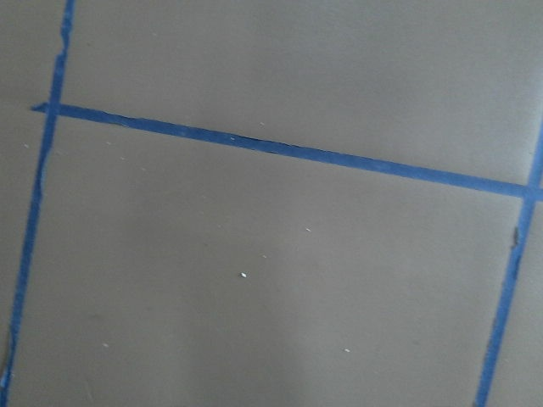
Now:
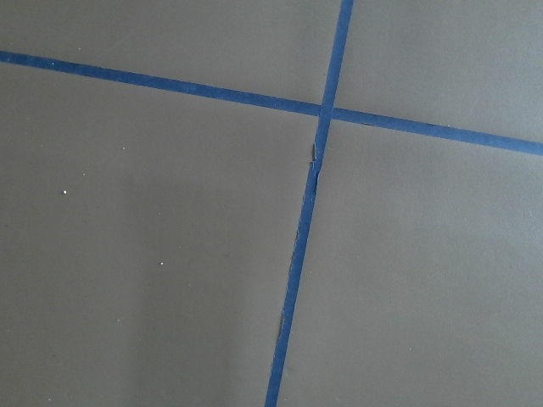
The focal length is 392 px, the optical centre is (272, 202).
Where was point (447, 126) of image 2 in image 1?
out of view
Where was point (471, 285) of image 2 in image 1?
out of view
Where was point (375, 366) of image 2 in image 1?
out of view
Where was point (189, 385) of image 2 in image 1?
out of view
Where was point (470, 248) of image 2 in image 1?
out of view
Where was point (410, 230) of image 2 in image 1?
out of view
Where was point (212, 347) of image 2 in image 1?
out of view
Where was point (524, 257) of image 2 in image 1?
out of view
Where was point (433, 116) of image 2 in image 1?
out of view
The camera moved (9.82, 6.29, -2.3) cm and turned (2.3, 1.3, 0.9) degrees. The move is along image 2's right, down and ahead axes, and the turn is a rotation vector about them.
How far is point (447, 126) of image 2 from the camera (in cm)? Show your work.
In image 1: out of view, so can't triangulate
Depth by eye ≈ 33.9 cm
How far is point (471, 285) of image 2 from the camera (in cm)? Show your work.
In image 1: out of view, so can't triangulate
Depth by eye ≈ 34.1 cm
